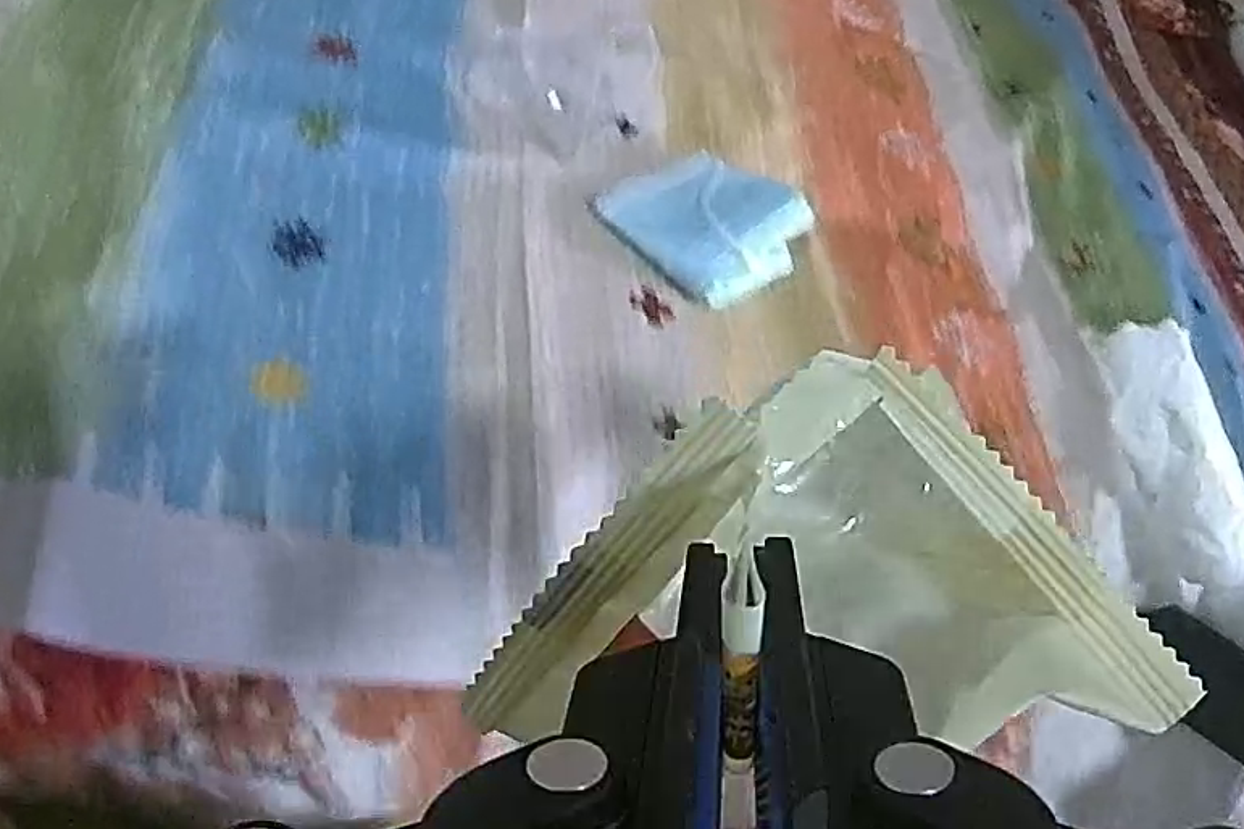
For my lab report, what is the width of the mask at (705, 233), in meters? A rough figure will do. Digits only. 0.09
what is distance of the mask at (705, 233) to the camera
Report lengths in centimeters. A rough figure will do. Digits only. 42
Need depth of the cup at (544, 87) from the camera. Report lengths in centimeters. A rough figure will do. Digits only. 45
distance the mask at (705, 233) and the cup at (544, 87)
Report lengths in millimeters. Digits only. 111
